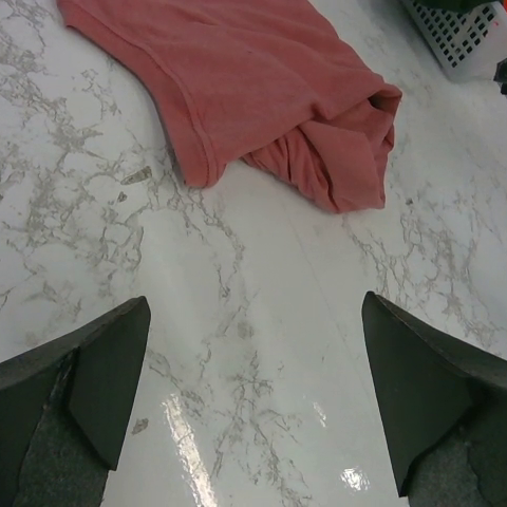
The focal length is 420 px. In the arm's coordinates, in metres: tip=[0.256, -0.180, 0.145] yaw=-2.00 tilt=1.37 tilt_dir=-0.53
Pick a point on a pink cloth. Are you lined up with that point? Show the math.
Pink cloth: at (256, 81)
Spot straight below the gripper: (159, 372)
Gap right in the picture ≈ 0.043 m
Gap up in the picture ≈ 0.225 m
Picture right, in the arm's axes = (cos(yaw), sin(yaw)) = (cos(-2.00), sin(-2.00)) = (-0.416, -0.909)
Picture up, in the arm's axes = (-sin(yaw), cos(yaw)) = (0.909, -0.416)
Move = gap right × picture right + gap up × picture up = 0.043 × (-0.416, -0.909) + 0.225 × (0.909, -0.416) = (0.187, -0.133) m
New position = tip + move = (0.256, -0.180) + (0.187, -0.133) = (0.443, -0.313) m
Distance to move = √(0.187² + (-0.133)²) = 0.229 m
Lined up (within 0.02 m)? 0.229 ≥ 0.02, so no
